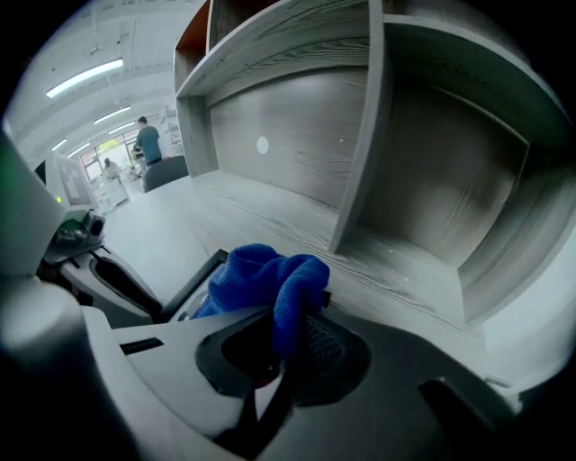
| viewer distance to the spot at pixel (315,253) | 193 millimetres |
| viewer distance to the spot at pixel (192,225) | 239 millimetres |
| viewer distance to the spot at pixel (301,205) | 298 millimetres |
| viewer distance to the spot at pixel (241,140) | 385 millimetres |
